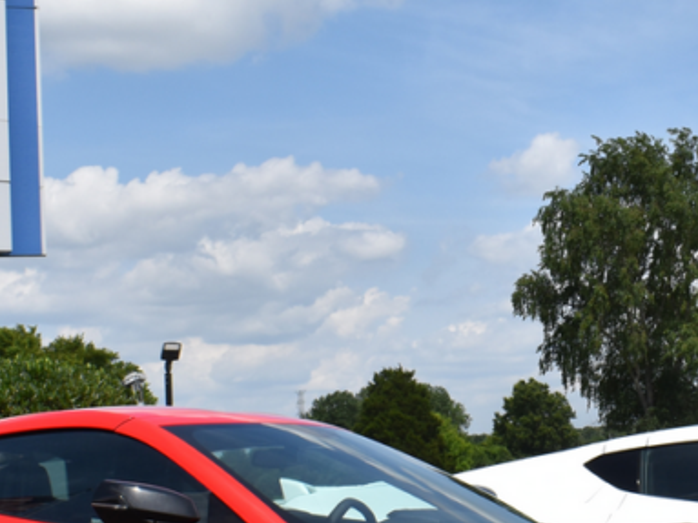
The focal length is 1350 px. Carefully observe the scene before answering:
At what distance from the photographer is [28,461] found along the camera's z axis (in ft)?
14.5

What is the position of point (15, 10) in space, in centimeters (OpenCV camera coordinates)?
(-632, -480, 2732)

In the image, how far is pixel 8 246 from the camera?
26.9 metres

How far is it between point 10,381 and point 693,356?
28235 millimetres

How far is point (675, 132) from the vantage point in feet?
152

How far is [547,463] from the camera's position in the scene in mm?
6692

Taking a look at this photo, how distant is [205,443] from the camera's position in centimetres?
421

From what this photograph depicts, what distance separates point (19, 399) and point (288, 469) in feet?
50.7

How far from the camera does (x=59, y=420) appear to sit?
445 cm

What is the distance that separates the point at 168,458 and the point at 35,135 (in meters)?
24.0

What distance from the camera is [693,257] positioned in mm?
44565

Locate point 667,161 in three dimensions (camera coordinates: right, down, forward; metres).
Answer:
(10.89, -3.45, 45.55)

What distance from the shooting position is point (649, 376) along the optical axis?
44.5 m

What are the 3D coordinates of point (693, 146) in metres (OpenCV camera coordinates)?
(11.95, -4.01, 46.21)

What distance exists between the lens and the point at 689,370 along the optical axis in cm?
4392
